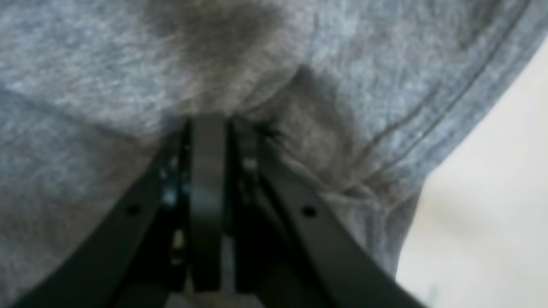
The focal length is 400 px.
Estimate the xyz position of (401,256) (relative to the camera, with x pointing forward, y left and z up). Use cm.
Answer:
(17.4, -5.2, -4.3)

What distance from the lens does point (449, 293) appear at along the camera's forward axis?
0.600 feet

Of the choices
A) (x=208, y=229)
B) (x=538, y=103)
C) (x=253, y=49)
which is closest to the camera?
(x=208, y=229)

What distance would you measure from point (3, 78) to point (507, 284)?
21.1 cm

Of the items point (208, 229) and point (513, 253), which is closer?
point (208, 229)

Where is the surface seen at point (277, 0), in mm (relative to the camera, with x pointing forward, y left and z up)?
(117, 0, 43)

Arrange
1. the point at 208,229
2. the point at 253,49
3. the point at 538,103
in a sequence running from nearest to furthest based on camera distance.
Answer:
1. the point at 208,229
2. the point at 253,49
3. the point at 538,103

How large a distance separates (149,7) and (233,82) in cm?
3.2

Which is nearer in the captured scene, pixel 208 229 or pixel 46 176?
pixel 208 229

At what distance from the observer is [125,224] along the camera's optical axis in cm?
7.6

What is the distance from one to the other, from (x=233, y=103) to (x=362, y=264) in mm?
69

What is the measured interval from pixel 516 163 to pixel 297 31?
10.5cm

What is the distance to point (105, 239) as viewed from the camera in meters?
0.072

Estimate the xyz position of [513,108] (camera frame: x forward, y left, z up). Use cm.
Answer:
(16.1, -8.6, 1.6)

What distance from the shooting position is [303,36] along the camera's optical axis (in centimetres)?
12.0

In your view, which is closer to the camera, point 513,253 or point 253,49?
point 253,49

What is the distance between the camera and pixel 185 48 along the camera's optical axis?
119 mm

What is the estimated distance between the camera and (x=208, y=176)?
9.1 centimetres

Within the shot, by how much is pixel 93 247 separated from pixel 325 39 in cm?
8.6

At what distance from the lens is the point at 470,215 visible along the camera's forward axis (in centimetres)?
17.2

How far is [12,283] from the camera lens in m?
0.146

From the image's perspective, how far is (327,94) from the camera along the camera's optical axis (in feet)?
0.414

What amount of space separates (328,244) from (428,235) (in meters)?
0.113
